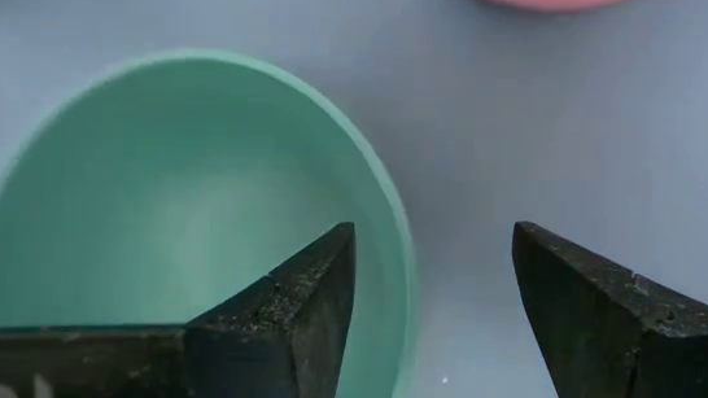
Input: What's the left-right separation from the fingertips to the green bowl at (173, 202)?
Output: Left 10.4 centimeters
Input: How far in front of the end effector tip, along its axis, is the green bowl at (173, 202)?
Output: 6.3 centimeters
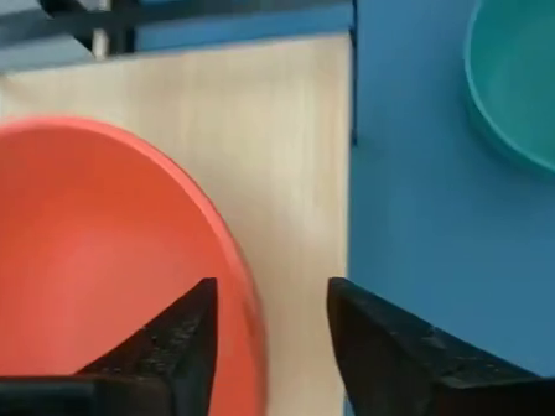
Input: What's the left-right separation from the fingertips to the red-pink bowl at (35, 259)?
Output: Left 9.3 centimeters
Input: How far in front of the end effector tip, along its axis, is the red-pink bowl at (35, 259)?
Output: 5.3 centimeters
